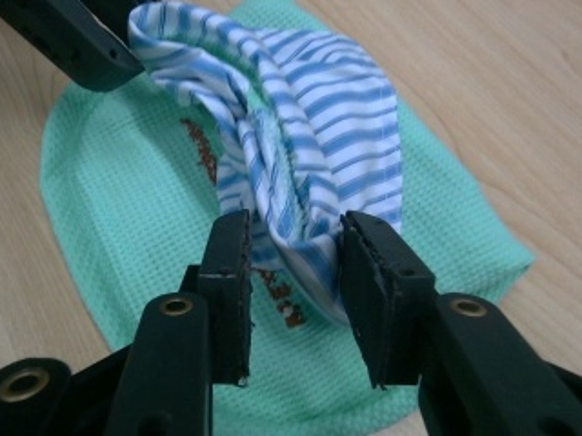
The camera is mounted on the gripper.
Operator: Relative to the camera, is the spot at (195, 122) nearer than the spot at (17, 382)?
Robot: No
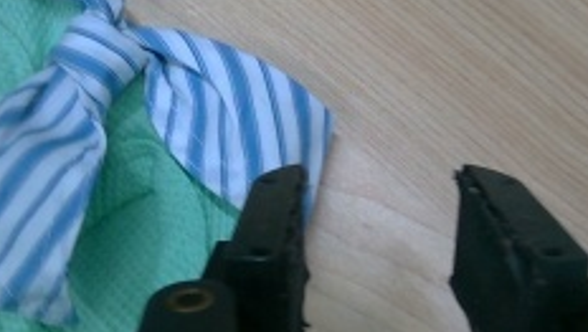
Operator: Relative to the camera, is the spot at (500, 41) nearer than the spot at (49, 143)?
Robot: No
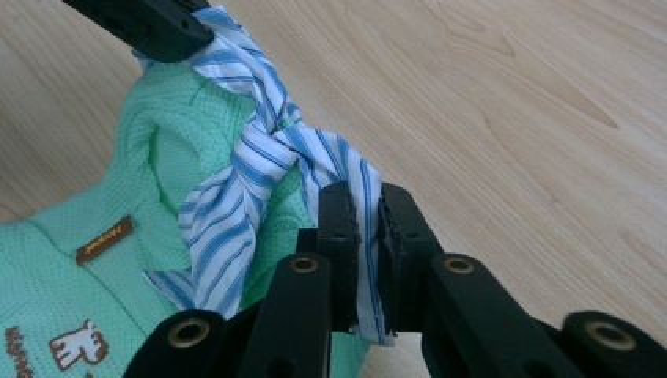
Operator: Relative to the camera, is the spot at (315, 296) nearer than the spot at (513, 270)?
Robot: Yes
